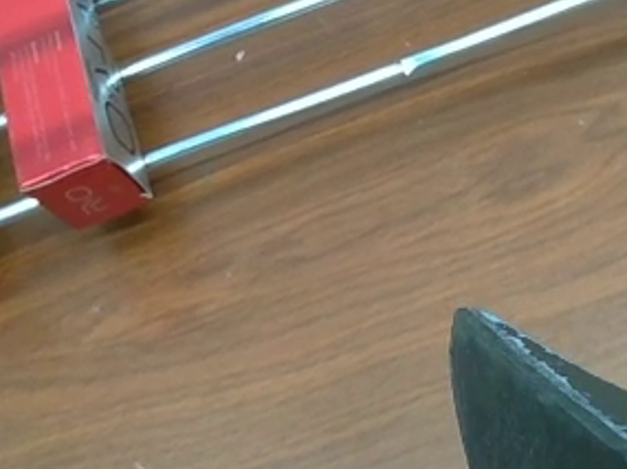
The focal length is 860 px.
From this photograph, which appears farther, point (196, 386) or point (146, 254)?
point (146, 254)

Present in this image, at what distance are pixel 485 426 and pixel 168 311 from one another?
26.9 cm

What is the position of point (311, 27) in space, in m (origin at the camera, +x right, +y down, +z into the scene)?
(-0.002, -0.109, 0.449)

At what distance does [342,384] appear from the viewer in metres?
0.354

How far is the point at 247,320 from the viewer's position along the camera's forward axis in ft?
1.234

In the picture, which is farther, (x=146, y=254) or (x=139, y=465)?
(x=146, y=254)

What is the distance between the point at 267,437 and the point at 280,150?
0.455 ft

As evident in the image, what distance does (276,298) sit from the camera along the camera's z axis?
37.8 cm

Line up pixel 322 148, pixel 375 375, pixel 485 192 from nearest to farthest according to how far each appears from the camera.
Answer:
pixel 375 375 → pixel 485 192 → pixel 322 148

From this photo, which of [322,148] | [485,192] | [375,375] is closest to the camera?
[375,375]

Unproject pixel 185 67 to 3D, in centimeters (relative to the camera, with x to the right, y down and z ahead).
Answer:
(-6.9, -9.0, 45.4)

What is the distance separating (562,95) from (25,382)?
27.7 cm

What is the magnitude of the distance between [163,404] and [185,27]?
0.214 meters

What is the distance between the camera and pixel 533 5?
0.425 meters

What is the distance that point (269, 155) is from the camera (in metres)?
0.415

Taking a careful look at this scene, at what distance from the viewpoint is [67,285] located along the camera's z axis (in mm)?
404

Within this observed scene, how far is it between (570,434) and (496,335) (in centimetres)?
3.1

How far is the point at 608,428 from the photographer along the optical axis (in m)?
0.095

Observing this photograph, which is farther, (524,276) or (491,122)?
(491,122)

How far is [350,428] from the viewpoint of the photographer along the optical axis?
1.130 ft

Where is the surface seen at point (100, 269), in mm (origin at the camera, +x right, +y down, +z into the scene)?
(-102, 17, 404)

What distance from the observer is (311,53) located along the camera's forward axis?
1.445 ft
